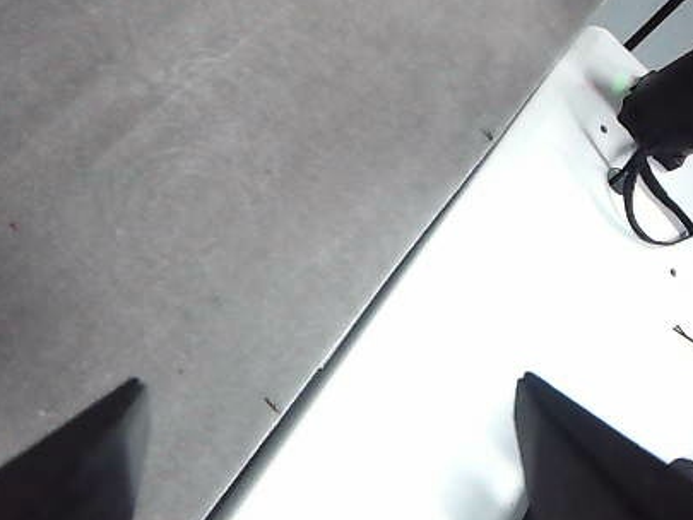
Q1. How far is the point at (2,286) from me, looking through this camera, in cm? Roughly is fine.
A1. Roughly 33 cm.

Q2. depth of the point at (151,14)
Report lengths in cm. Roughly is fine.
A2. Roughly 40 cm from the viewpoint.

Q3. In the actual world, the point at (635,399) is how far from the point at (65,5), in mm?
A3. ~383 mm

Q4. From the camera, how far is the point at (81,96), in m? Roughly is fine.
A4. Estimated at 0.37 m.

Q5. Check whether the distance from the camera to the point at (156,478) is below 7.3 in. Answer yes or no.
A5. no

